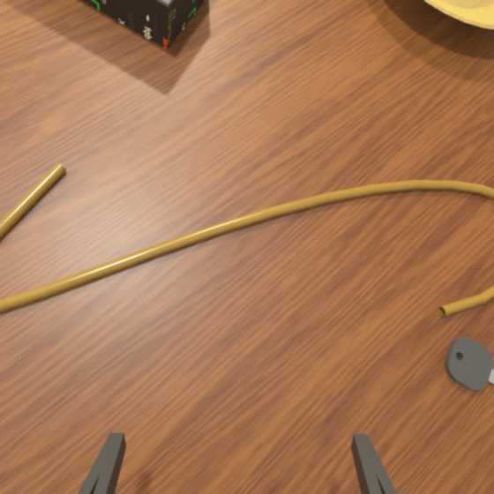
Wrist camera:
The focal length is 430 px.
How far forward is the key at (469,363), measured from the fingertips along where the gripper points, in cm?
About 7.1 cm.

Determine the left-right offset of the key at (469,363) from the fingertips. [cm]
Right by 11.2 cm.

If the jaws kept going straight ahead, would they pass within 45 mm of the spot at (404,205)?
No.

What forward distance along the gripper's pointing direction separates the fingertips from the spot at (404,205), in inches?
About 5.1 in.

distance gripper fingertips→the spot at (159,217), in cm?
About 11.1 cm.

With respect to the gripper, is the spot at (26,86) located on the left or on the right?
Left.

